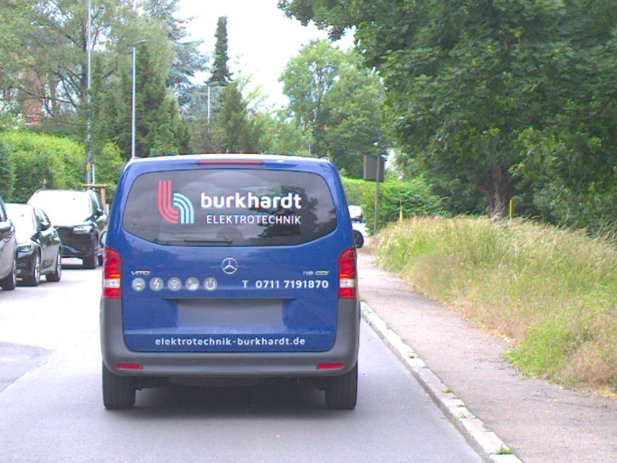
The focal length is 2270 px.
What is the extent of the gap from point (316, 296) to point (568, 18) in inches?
765

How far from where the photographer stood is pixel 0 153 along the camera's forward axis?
7534 cm

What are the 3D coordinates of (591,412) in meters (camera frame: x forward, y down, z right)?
(15.97, 1.26, 1.99)

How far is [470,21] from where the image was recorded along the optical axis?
3507 cm

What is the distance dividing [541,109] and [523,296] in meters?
13.2

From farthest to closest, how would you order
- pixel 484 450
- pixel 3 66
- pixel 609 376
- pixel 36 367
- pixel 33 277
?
1. pixel 3 66
2. pixel 33 277
3. pixel 36 367
4. pixel 609 376
5. pixel 484 450

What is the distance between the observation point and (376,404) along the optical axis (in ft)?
52.8

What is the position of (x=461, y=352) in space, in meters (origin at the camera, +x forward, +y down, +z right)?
(22.03, 1.17, 1.49)

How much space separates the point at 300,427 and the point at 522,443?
79.8 inches

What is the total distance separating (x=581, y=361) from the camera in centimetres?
1924

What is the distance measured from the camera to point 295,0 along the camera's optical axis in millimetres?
76280

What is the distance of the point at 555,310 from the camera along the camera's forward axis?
79.5ft

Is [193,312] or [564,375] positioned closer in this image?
[193,312]

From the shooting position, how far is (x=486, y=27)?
1354 inches

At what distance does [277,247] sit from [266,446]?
1.76 meters

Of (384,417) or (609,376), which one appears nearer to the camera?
(384,417)

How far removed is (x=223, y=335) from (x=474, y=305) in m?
16.2

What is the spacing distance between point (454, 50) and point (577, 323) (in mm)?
16860

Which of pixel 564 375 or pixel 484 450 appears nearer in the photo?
pixel 484 450

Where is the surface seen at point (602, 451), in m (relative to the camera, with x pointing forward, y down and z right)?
(13.46, 1.29, 1.74)

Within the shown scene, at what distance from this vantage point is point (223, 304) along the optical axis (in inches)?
606

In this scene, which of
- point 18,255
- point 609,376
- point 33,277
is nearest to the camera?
point 609,376

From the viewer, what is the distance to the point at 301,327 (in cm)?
1539
